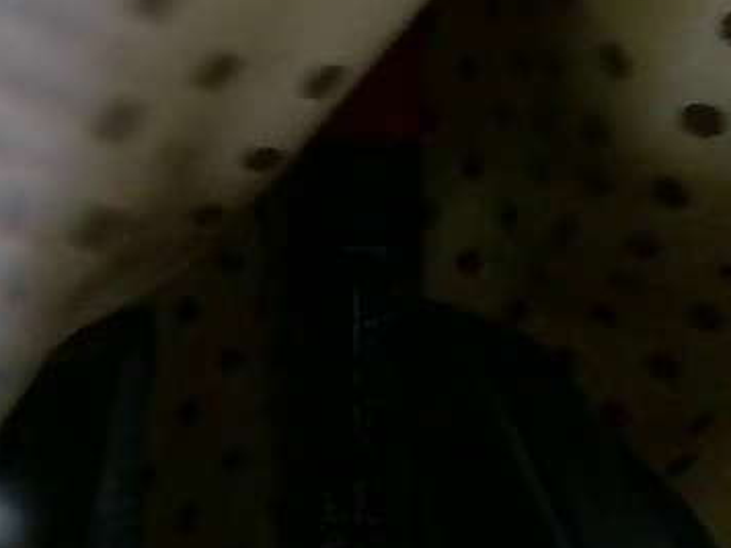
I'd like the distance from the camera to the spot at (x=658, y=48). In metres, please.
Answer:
0.086 metres
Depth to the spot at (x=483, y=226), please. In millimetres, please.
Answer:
117 millimetres
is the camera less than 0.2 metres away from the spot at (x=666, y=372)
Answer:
Yes
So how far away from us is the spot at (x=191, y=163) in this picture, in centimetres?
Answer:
7.2 centimetres
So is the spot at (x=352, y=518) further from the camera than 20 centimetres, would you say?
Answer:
No
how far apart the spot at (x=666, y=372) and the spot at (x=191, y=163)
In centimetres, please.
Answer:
5.8 centimetres
